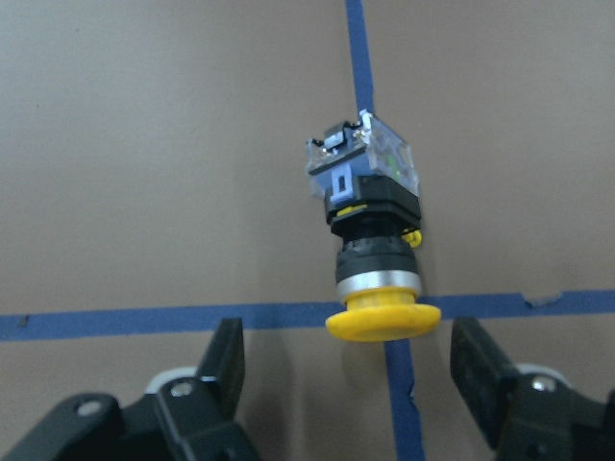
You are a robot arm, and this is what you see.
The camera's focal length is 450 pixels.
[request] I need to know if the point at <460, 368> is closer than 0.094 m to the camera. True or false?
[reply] False.
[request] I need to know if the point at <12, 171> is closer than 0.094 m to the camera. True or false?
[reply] False.
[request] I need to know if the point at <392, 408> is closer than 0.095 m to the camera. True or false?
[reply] False.
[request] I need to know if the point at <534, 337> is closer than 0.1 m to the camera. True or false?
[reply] False.
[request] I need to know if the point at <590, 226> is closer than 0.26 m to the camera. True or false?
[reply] True.
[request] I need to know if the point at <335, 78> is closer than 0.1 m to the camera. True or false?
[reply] False.
